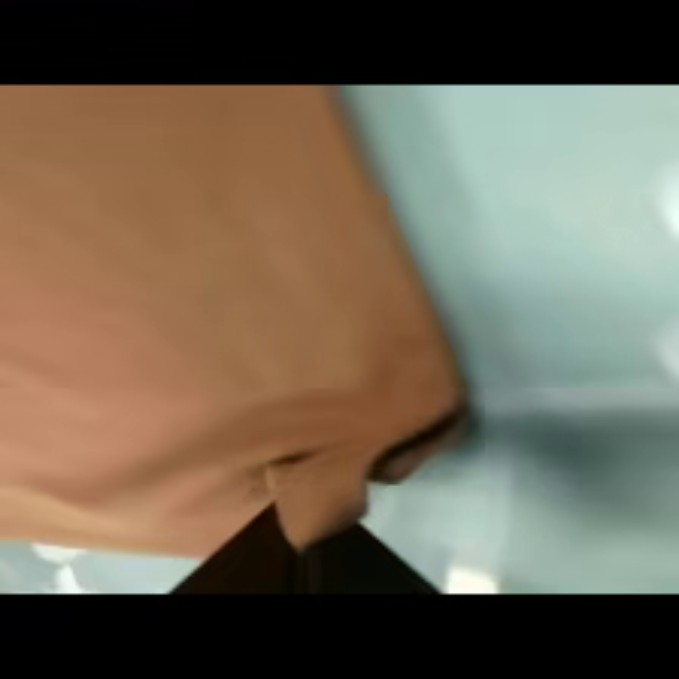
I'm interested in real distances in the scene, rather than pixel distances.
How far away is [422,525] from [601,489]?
50mm

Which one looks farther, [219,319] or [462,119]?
[219,319]

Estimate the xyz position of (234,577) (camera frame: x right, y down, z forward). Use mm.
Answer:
(-12, 39, 137)

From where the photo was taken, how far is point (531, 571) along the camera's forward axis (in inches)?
6.43

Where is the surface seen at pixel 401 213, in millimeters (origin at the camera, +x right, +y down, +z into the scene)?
(19, -30, 125)

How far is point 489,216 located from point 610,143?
22mm

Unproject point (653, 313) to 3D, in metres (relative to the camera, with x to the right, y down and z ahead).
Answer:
(0.056, -0.010, 0.108)

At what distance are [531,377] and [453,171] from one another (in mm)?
42

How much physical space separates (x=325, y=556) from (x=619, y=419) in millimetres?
65

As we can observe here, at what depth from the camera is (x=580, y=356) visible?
0.398ft

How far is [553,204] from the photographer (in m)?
0.106

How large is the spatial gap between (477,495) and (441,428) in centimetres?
2.2

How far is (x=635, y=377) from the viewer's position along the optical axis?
11.7cm

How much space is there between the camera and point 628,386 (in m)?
0.119

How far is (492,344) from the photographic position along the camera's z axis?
0.431ft

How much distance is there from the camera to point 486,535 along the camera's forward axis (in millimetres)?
165

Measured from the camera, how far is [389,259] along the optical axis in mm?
132

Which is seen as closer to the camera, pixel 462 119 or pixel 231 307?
pixel 462 119

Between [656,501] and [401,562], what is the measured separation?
0.165ft

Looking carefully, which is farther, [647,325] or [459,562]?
[459,562]

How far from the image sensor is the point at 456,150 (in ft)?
0.362
